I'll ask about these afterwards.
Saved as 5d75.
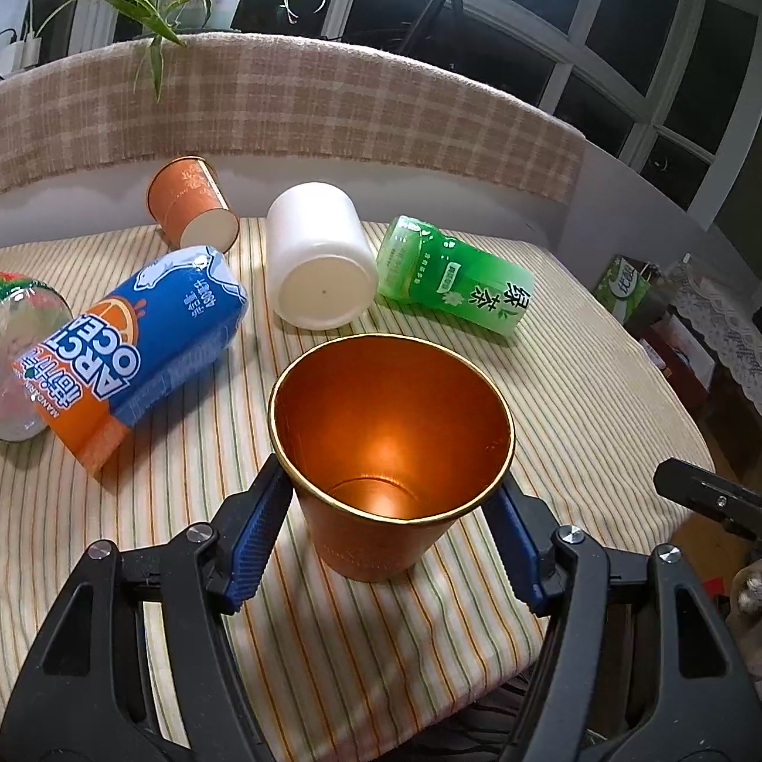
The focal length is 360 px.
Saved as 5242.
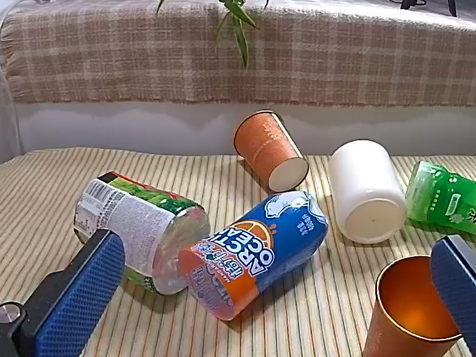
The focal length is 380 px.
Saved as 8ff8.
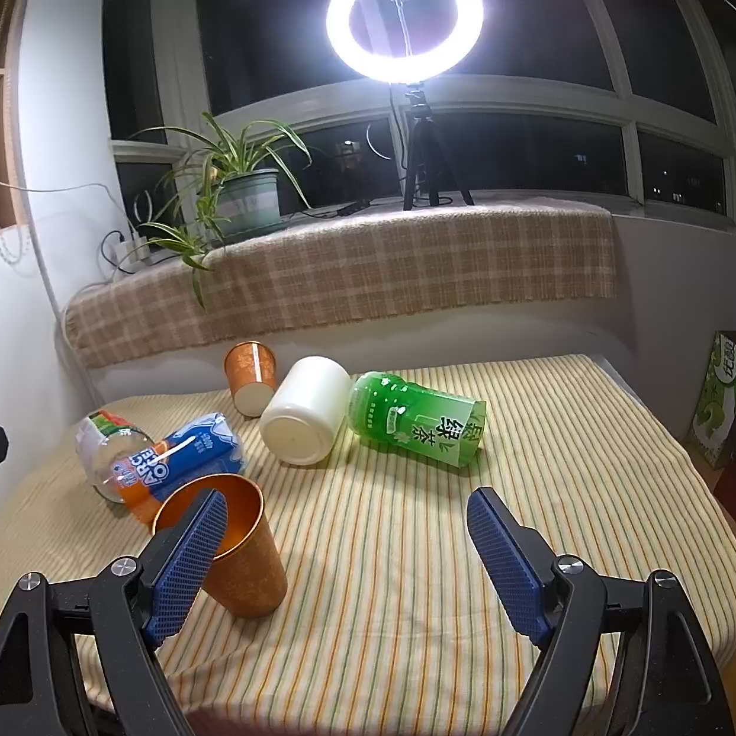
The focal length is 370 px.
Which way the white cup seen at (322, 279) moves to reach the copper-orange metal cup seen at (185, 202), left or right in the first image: left.
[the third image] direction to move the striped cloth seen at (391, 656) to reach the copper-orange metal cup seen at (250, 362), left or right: left
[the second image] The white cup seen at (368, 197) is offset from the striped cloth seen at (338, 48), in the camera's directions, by 0 millimetres right, 169 millimetres down and 156 millimetres back.
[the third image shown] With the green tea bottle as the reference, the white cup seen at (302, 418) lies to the left in the picture.
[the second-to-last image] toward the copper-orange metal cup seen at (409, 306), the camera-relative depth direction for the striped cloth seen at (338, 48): closer
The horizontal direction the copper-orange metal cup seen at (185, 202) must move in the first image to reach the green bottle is right.
